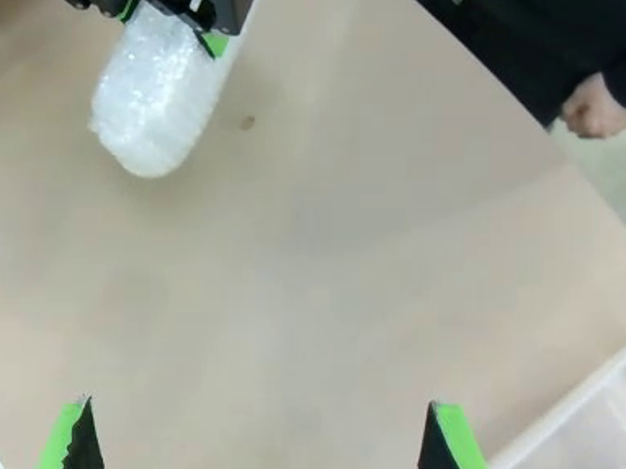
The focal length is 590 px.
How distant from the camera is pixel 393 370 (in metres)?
0.48

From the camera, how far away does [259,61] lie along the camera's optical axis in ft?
1.86

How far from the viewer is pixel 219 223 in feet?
1.67

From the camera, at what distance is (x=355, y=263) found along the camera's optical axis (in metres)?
0.51

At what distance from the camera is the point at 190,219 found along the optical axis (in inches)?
19.99

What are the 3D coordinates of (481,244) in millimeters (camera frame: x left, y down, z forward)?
(-154, 8, 527)

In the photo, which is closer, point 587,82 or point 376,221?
point 376,221

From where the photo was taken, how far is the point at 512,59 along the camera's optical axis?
27.99 inches

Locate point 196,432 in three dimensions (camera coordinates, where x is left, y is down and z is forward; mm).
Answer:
(90, 159, 450)

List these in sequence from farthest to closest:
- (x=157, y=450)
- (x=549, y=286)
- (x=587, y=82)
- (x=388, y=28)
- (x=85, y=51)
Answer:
(x=587, y=82) → (x=388, y=28) → (x=85, y=51) → (x=549, y=286) → (x=157, y=450)

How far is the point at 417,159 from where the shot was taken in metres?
0.55

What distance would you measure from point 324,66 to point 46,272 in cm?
32.9

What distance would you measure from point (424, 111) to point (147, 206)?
27.8 centimetres

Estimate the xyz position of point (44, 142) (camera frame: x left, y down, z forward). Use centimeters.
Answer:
(25.3, -8.9, 52.0)

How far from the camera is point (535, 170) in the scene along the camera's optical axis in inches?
21.94

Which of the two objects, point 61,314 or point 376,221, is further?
point 376,221

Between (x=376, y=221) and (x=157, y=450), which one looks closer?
(x=157, y=450)

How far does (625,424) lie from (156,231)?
0.47m

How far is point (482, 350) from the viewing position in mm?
495

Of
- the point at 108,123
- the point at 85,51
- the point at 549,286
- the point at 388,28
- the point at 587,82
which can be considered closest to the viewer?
the point at 108,123

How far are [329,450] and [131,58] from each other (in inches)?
12.98

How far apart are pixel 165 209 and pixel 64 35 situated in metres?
0.24

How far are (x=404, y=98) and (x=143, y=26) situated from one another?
0.32m
